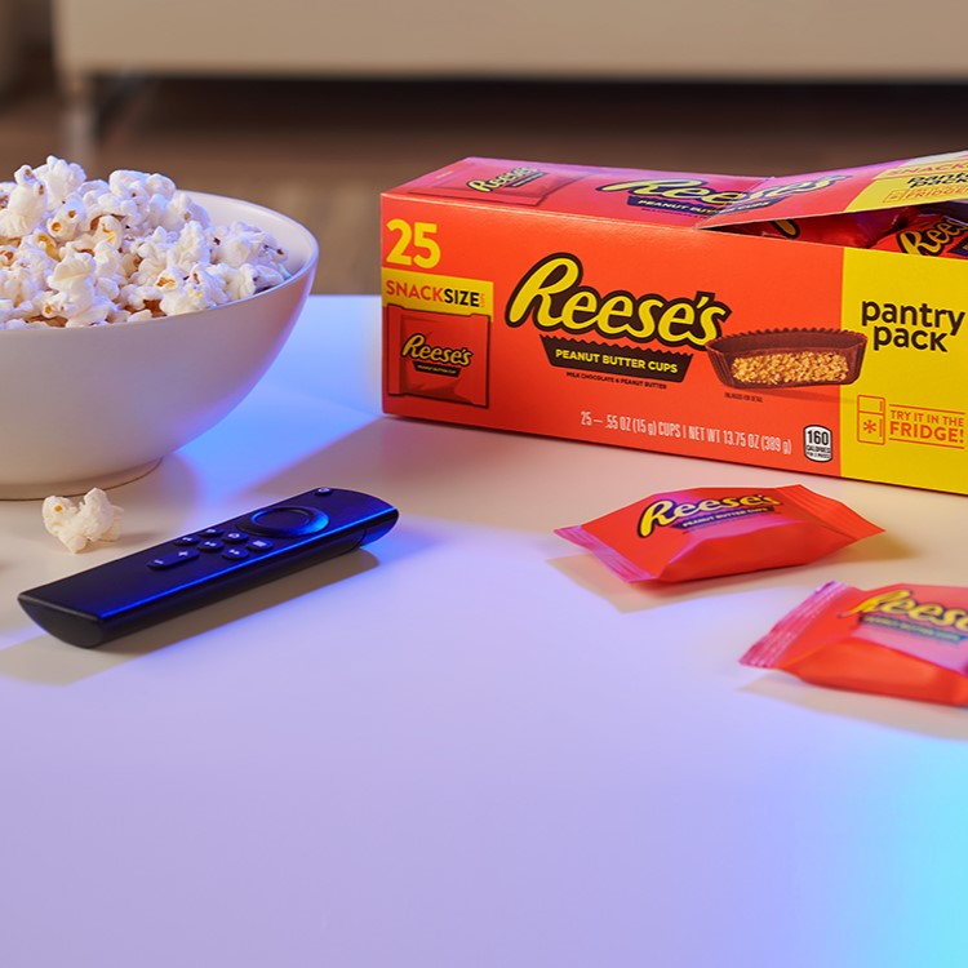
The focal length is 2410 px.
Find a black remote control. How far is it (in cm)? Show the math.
Location: (207, 565)
Edge pixels: (36, 622), (390, 506)
Size in pixels = √((390 - 36)² + (622 - 506)²) = 373 px
Real size ≈ 10.3 cm
Distance from the camera = focal length × real size / size in pixels = 2410 × 10.3 / 373 = 66.5 cm
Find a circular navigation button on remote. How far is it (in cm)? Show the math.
Location: (284, 522)
Edge pixels: (239, 523), (328, 519)
Size in pixels = √((328 - 239)² + (523 - 519)²) = 89 px
Real size ≈ 2.6 cm
Distance from the camera = focal length × real size / size in pixels = 2410 × 2.6 / 89 = 70.4 cm
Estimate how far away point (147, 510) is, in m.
0.73
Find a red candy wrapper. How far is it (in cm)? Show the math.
Location: (718, 533)
Edge pixels: (555, 533), (880, 528)
Size in pixels = √((880 - 555)² + (533 - 528)²) = 325 px
Real size ≈ 9.5 cm
Distance from the camera = focal length × real size / size in pixels = 2410 × 9.5 / 325 = 70.4 cm
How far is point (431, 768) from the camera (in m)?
0.59
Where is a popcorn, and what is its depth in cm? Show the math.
Location: (81, 519)
Edge pixels: (44, 519), (120, 520)
Size in pixels = √((120 - 44)² + (520 - 519)²) = 76 px
Real size ≈ 2.2 cm
Distance from the camera = focal length × real size / size in pixels = 2410 × 2.2 / 76 = 69.8 cm
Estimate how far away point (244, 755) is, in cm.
59.7
